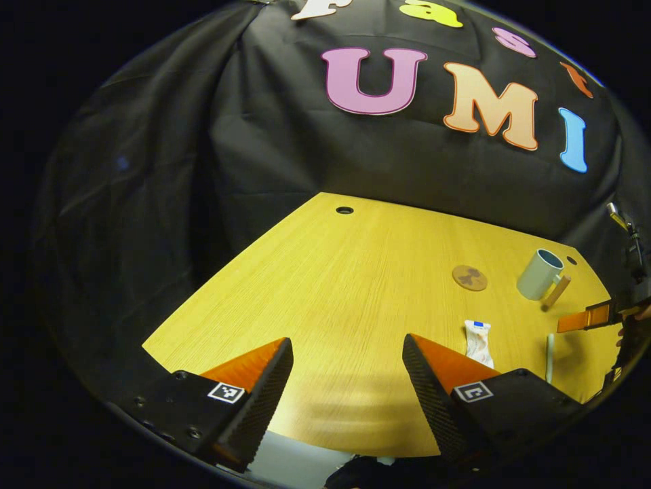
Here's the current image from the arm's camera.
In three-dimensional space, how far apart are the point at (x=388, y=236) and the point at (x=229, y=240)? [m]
About 0.588 metres apart.
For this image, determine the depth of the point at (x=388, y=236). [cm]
Maybe 52.1 centimetres.
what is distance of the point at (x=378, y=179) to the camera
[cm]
66.9 centimetres or so.
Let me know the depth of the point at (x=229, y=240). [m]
Roughly 0.783 metres.
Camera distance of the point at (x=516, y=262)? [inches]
Maybe 16.6 inches.
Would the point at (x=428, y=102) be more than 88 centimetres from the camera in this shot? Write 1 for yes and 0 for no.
0
